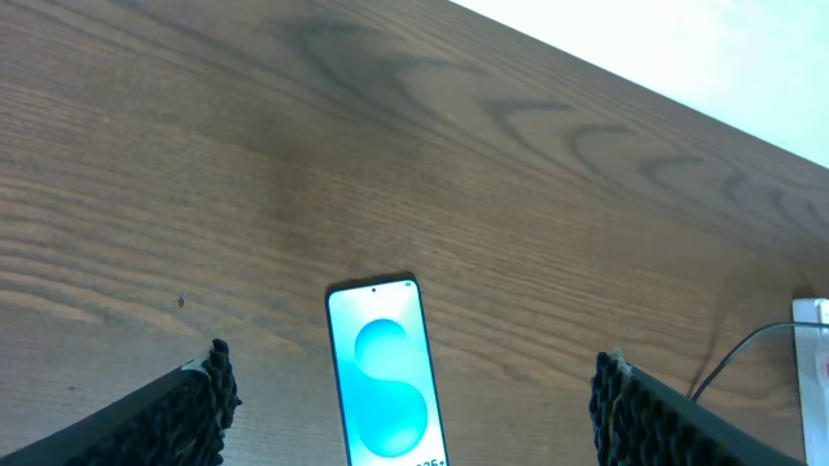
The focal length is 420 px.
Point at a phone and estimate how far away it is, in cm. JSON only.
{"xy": [390, 408], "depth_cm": 31.3}
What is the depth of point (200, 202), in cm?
30.2
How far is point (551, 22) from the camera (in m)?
0.428
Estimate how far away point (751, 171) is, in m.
0.543
